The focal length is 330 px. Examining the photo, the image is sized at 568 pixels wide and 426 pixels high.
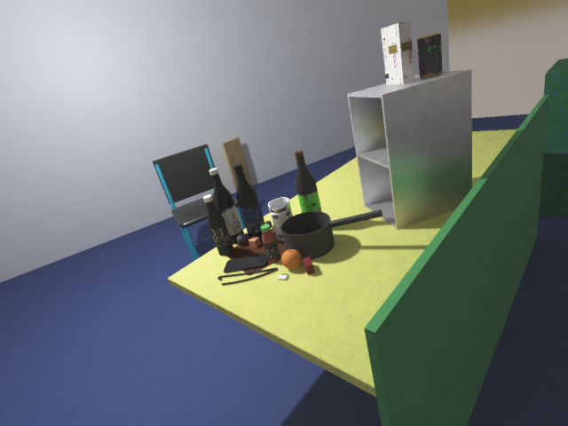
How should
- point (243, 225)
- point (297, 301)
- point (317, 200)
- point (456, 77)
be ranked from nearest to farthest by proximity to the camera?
point (297, 301)
point (456, 77)
point (317, 200)
point (243, 225)

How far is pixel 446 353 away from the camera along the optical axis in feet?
2.738

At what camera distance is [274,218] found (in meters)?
1.176

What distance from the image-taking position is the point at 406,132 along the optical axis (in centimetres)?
98.9

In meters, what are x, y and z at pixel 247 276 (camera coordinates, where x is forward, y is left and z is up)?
(1.058, 0.119, -0.205)

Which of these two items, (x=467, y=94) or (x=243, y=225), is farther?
(x=243, y=225)

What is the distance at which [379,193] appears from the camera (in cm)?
131.2

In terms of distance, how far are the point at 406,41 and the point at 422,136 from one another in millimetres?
288

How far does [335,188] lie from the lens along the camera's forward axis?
1577mm

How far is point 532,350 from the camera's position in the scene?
1300 millimetres

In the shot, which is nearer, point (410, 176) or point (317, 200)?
point (410, 176)

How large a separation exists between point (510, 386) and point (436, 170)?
849mm

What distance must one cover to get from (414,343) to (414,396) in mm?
134

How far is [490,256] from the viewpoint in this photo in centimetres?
107.3

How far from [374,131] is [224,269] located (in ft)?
2.431

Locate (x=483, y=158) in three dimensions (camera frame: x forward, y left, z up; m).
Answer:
(1.489, -0.906, 0.248)

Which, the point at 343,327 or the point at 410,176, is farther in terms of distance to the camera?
the point at 410,176

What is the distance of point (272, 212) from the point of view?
46.50 inches

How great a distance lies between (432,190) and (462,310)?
0.388 metres

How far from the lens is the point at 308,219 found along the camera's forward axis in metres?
1.180

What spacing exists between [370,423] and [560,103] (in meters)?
1.936

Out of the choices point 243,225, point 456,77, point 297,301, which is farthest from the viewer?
point 243,225

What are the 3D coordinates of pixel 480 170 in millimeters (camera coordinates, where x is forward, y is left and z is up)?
(1373, -825, 177)
